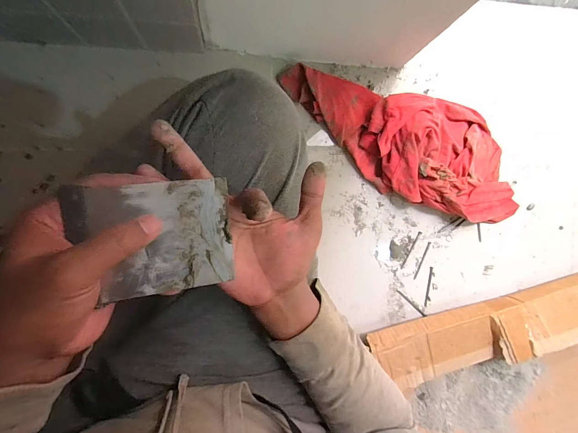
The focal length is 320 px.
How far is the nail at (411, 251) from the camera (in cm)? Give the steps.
Edges: (420, 231), (400, 268)
Actual size: about 7.6 cm
Size in the image = sqrt((420 - 400)^2 + (268 - 231)^2) = 42 px
Depth = focal length * actual size / size in the image = 320 * 7.6 / 42 = 57.9 cm
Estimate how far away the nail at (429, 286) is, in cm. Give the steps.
Edges: (432, 267), (426, 307)
Actual size: about 7.4 cm
Size in the image = sqrt((432 - 426)^2 + (307 - 267)^2) = 40 px
Depth = focal length * actual size / size in the image = 320 * 7.4 / 40 = 59.2 cm
